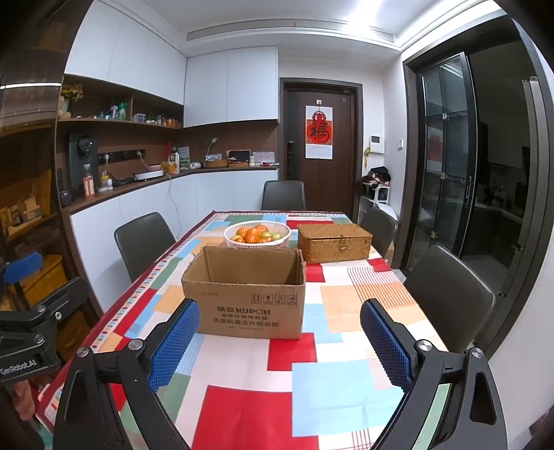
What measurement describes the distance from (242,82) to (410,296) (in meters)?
2.196

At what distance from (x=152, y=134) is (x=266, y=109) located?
119.7cm

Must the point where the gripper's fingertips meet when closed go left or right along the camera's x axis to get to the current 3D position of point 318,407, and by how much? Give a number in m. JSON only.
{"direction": "right", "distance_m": 0.061}

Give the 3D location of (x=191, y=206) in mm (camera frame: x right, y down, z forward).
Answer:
(-905, -326, 2031)

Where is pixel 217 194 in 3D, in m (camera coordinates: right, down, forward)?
(-0.649, -0.457, 2.135)

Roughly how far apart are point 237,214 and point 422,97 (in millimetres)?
1923

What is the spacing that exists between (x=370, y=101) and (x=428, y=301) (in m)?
2.365

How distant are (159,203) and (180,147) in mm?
1140

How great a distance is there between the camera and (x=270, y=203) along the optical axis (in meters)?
1.850

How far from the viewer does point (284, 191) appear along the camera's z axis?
1.867 metres

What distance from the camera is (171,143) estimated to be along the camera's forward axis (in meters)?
2.155

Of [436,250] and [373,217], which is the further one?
[373,217]

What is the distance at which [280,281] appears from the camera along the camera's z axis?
0.515 meters

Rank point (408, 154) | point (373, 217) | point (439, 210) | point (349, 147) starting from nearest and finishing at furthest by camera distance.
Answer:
1. point (373, 217)
2. point (439, 210)
3. point (408, 154)
4. point (349, 147)

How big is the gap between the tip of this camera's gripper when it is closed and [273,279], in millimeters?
390

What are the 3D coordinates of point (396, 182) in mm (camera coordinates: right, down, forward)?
(1208, -585, 1935)

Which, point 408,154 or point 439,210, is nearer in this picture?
point 439,210

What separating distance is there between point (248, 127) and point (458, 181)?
82.45 inches

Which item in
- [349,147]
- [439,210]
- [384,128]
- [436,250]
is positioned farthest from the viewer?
[349,147]

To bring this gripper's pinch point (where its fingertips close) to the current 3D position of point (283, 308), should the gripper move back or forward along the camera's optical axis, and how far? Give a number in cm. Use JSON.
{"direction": "forward", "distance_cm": 24.0}

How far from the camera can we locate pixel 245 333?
40.6cm

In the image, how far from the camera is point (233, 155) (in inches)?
86.30

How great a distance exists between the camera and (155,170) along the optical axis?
5.274 feet

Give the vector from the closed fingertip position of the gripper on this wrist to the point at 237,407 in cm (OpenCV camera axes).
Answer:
(-7.0, 23.8, 13.1)

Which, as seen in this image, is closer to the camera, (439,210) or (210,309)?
(210,309)

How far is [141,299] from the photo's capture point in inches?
19.66

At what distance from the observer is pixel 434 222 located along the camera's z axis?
145.2 centimetres
